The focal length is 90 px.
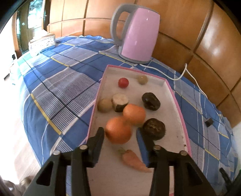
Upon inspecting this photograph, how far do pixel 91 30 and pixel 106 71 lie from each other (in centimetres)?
58.4

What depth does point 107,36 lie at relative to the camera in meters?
0.505

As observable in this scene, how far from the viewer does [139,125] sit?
175 mm

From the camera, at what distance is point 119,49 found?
0.338 m

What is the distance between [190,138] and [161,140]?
0.111 meters

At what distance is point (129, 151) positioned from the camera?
12.5cm

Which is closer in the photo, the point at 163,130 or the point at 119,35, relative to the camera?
the point at 163,130

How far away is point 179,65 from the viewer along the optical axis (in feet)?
1.312

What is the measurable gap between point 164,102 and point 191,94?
22.6 cm

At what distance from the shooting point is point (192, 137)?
0.191 meters

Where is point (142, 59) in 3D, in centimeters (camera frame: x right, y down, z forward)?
(9.0, -18.3, 33.0)

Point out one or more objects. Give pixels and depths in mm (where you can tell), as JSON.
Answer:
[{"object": "pink electric kettle", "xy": [135, 34], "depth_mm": 259}, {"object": "red tomato", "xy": [123, 82], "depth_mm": 220}, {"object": "carrot", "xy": [133, 160], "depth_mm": 118}, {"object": "white box", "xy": [42, 43]}, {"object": "pink-rimmed white tray", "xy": [173, 93]}]

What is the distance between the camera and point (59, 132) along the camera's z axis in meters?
0.137

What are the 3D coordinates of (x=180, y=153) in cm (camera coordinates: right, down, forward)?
(5.3, 4.2, 6.0)

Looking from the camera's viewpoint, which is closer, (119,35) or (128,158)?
(128,158)

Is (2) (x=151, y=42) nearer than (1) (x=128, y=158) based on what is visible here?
No

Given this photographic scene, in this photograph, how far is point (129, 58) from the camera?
333mm

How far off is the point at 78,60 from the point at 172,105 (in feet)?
1.135
